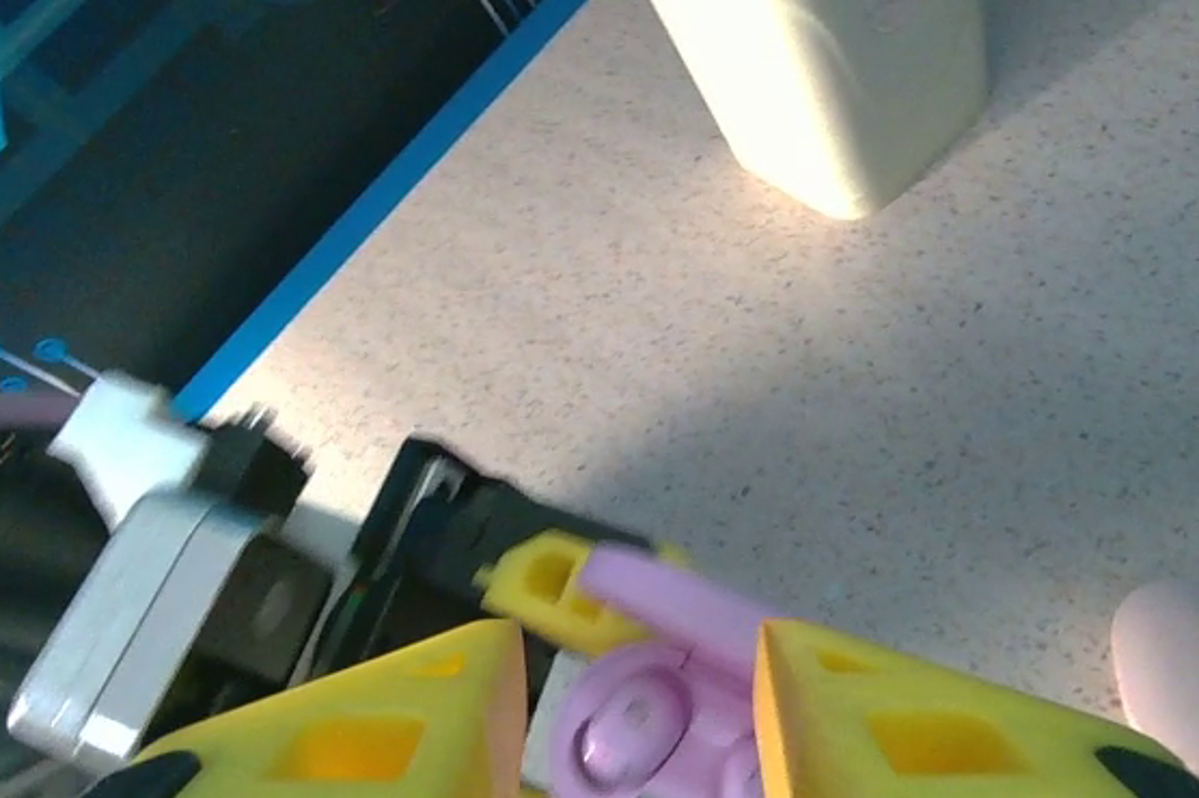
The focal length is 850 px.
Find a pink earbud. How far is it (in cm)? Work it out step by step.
Location: (635, 730)
Edges: (591, 781), (677, 682)
Apparent size = √((677 − 591)² + (781 − 682)²) = 131 px
True size ≈ 2.4 cm
Depth = focal length × true size ÷ apparent size = 850 × 2.4 ÷ 131 = 15.6 cm
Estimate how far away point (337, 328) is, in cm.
61.2
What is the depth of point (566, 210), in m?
0.571
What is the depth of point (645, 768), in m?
0.152
